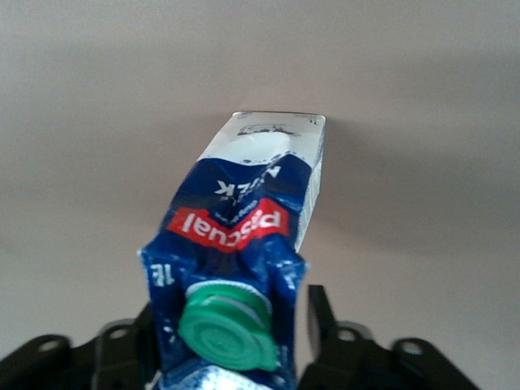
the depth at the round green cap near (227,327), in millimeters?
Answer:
about 109mm
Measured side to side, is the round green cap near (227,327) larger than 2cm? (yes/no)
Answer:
yes
